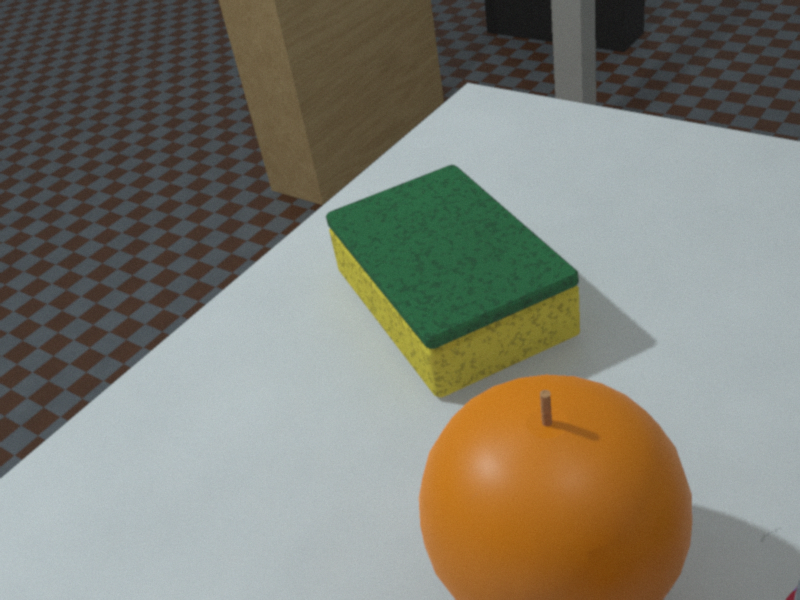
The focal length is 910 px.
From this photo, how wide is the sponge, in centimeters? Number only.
7.0
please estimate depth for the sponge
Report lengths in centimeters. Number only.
32.9
